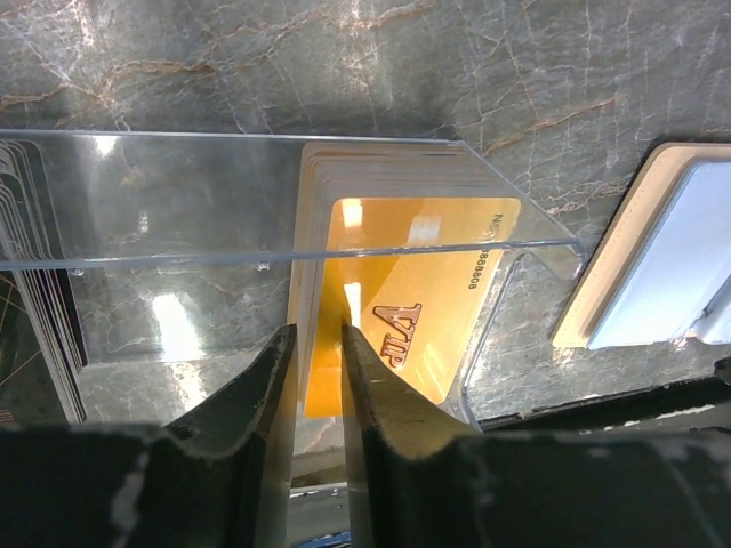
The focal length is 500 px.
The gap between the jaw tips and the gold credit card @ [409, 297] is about 3.0 cm.
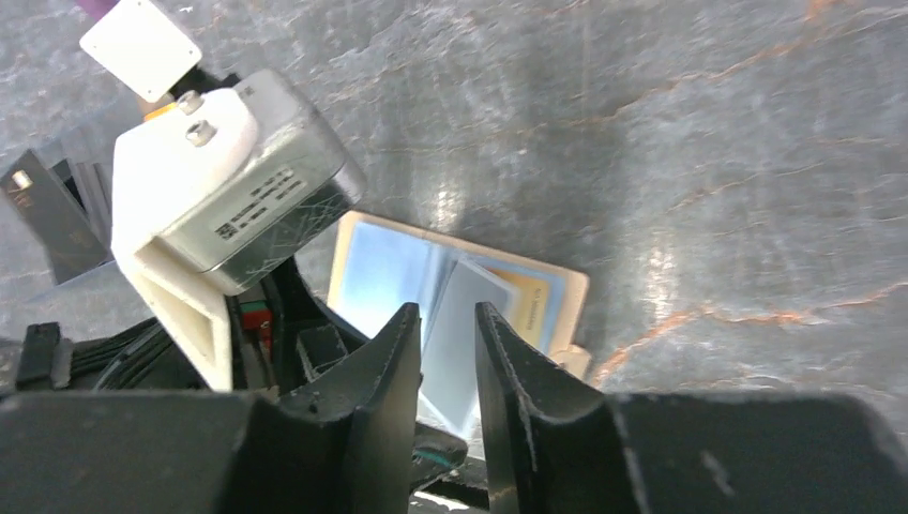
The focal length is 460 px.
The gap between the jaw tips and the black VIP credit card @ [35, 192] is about 34.2 cm.
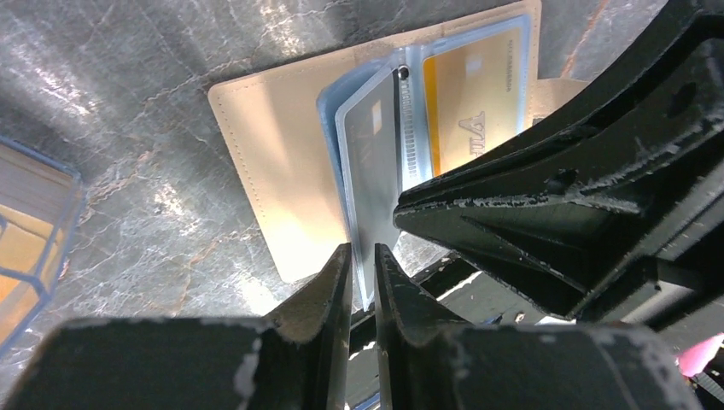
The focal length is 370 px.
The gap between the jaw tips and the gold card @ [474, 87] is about 9.7 cm.
